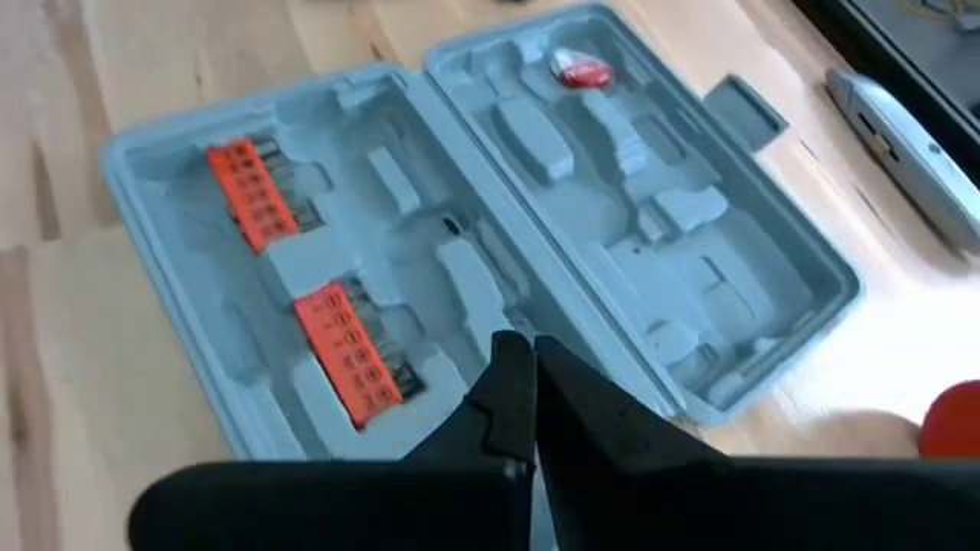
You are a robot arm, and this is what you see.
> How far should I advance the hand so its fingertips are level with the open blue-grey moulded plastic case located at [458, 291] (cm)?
The approach depth from the fingertips to the open blue-grey moulded plastic case located at [458, 291] is about 7.4 centimetres.
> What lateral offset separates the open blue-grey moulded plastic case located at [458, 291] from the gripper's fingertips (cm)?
In the left-right direction, the open blue-grey moulded plastic case located at [458, 291] is displaced from the claw by 2.2 centimetres left.
